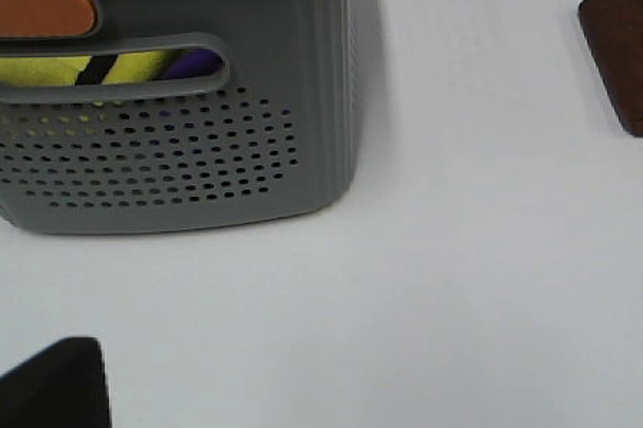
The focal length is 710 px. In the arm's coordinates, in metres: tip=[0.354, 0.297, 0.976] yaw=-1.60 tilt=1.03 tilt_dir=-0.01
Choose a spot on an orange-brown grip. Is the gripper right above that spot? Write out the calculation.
Orange-brown grip: at (9, 9)
Spot straight below the gripper: below the image
Error right in the image ≈ -0.145 m
Error up in the image ≈ 0.184 m
Image right, in the arm's axes = (cos(yaw), sin(yaw)) = (cos(-1.60), sin(-1.60)) = (-0.029, -1.000)
Image up, in the arm's axes = (-sin(yaw), cos(yaw)) = (1.000, -0.029)
Move = error right · image right + error up · image up = -0.145 · (-0.029, -1.000) + 0.184 · (1.000, -0.029) = (0.188, 0.140) m
Goal = tip + move = (0.354, 0.297) + (0.188, 0.140) = (0.542, 0.437) m
Distance to move = √(0.188² + 0.140²) = 0.234 m
Lined up (within 0.02 m)? 0.234 ≥ 0.02, so no
